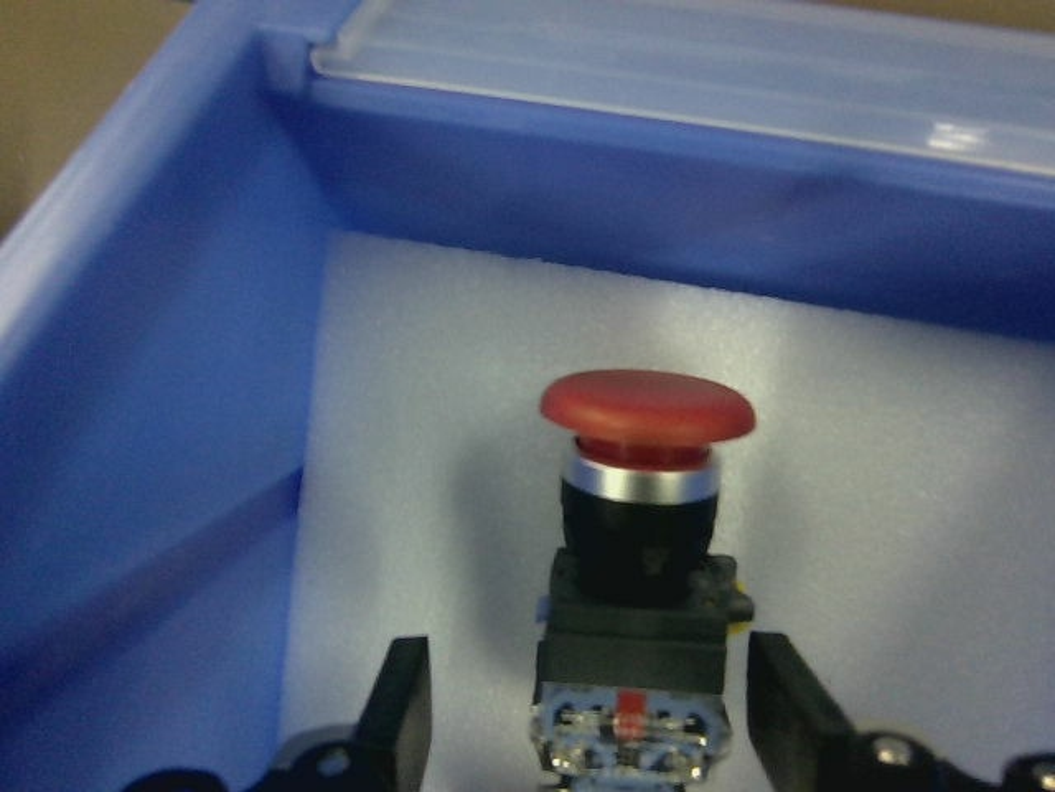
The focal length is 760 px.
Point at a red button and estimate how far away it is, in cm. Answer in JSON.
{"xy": [635, 419], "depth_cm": 12.4}
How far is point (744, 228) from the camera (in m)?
0.136
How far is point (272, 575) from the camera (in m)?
0.162
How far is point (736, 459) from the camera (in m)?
0.163
